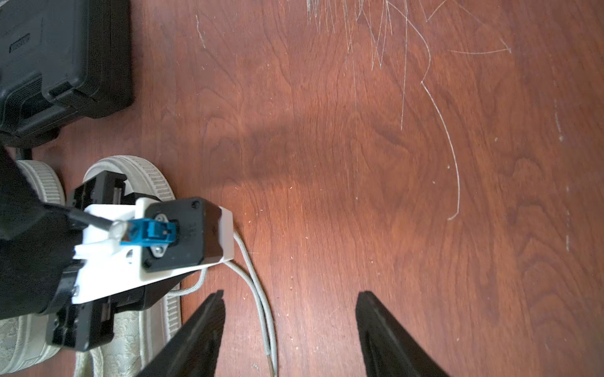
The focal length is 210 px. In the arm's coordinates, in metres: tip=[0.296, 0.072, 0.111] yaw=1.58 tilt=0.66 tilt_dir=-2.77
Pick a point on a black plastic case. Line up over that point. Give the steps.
Black plastic case: pixel (66, 66)
Spot straight below the gripper: (323, 261)
Gap right in the image ≈ -0.279 m
Gap up in the image ≈ 0.194 m
Image right, in the arm's axes = (cos(yaw), sin(yaw)) = (cos(1.58), sin(1.58)) = (-0.009, 1.000)
Image up, in the arm's axes = (-sin(yaw), cos(yaw)) = (-1.000, -0.009)
Move = gap right · image right + gap up · image up = -0.279 · (-0.009, 1.000) + 0.194 · (-1.000, -0.009) = (-0.191, -0.281) m
New position = tip + move = (0.296, 0.072) + (-0.191, -0.281) = (0.105, -0.209) m
Distance to move = √((-0.191)² + (-0.281)²) = 0.340 m
Already lined up (within 0.02 m)? 0.340 ≥ 0.02, so no
